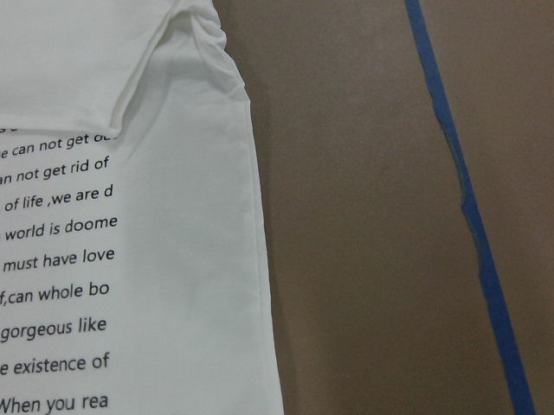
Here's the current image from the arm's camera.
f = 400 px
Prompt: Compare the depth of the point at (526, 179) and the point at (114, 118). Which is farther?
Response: point at (114, 118)

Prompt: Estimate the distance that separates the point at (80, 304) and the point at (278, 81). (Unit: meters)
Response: 0.201

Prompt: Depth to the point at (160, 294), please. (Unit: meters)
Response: 0.252

